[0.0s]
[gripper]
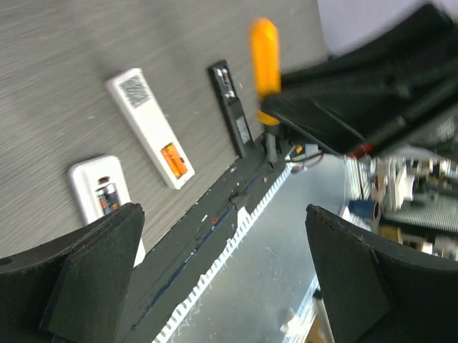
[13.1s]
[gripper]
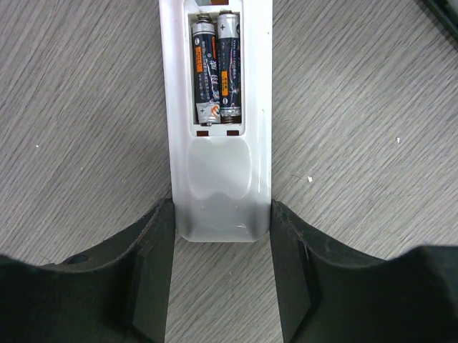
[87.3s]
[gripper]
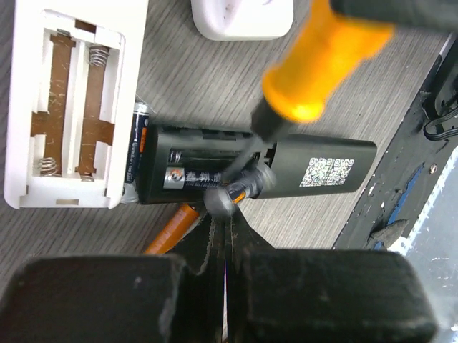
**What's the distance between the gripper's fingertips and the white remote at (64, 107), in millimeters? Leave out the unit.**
86

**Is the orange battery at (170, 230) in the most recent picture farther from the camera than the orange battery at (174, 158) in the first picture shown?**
no

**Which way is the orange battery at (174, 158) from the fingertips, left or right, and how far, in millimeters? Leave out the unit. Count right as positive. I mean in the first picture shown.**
-64

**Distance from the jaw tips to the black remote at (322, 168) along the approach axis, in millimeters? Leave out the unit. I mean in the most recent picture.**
26

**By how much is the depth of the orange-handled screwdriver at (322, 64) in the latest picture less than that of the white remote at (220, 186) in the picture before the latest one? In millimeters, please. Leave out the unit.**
68

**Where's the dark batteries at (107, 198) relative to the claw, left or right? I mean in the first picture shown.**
left

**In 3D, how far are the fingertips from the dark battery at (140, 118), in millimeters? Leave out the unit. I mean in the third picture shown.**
65

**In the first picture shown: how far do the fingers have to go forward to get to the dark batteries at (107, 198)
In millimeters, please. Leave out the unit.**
84

